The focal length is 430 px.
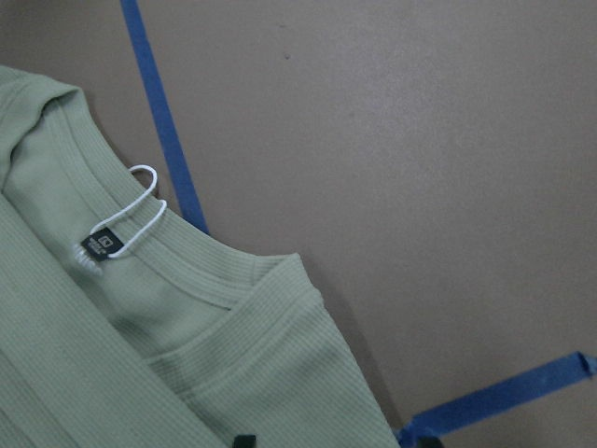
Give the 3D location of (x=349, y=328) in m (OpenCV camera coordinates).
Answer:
(0.020, 0.043, 0.177)

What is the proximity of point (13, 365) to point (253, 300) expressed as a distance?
0.117 metres

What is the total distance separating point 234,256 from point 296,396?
0.214ft

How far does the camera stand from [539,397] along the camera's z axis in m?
0.157

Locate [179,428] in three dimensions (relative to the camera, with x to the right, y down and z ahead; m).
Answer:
(-0.048, 0.083, 0.173)

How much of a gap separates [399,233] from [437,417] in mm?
73

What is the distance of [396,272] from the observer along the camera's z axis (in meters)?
0.181

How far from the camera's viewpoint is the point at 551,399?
6.14 inches

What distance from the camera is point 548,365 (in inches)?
6.29

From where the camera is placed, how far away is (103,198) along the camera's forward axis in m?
0.220

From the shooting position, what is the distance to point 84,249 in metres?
0.211

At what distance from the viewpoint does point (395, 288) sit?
0.179 meters

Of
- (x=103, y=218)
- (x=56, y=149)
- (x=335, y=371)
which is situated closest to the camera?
(x=335, y=371)

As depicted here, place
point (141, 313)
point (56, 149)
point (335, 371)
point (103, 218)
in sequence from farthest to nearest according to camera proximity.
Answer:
point (56, 149) > point (103, 218) > point (141, 313) > point (335, 371)

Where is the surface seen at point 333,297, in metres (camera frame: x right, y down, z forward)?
(0.014, 0.032, 0.183)

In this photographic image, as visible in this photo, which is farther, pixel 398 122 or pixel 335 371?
pixel 398 122

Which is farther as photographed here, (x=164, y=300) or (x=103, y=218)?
(x=103, y=218)

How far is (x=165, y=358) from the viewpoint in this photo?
185mm

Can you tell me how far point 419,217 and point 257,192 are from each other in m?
0.075

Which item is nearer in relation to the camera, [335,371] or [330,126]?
[335,371]

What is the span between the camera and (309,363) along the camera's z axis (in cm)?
17.4

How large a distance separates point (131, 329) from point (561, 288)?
180 millimetres

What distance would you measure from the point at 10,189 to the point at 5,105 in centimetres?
5.3
